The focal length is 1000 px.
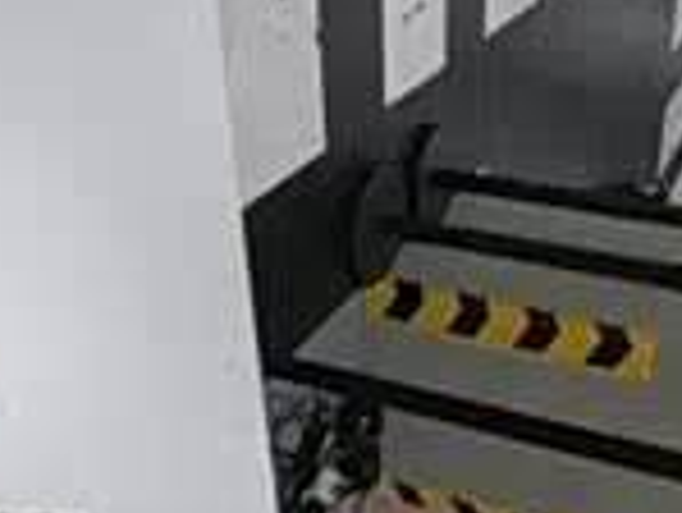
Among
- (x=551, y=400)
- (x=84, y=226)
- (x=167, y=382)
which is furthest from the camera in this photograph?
(x=551, y=400)

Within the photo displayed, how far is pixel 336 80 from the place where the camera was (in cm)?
238.0

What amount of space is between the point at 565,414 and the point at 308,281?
2.555 feet

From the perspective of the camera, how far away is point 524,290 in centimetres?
273.3

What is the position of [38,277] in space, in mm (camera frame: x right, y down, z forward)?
(-150, 10, 522)

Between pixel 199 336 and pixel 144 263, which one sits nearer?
pixel 144 263

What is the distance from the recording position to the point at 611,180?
17.963 ft

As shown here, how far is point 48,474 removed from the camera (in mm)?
557

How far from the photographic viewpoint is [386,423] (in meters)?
2.91

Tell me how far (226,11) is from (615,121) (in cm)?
383.9

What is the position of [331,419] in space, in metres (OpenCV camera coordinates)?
(-0.016, 0.423, 2.625)

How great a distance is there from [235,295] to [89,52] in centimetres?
22.1

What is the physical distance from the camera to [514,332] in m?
2.53

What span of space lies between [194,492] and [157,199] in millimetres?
218

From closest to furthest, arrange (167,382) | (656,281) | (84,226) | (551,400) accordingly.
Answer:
(84,226), (167,382), (656,281), (551,400)

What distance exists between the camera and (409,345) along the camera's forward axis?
2779mm

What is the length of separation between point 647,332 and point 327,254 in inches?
32.59

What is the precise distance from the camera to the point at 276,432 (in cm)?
243.2

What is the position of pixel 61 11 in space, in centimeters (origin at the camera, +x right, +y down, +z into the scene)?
(-13.4, -11.9, 49.7)

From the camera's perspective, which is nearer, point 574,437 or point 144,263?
point 144,263

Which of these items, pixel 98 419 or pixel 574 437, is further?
pixel 574 437

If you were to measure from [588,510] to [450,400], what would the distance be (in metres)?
1.11

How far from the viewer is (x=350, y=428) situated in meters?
2.72
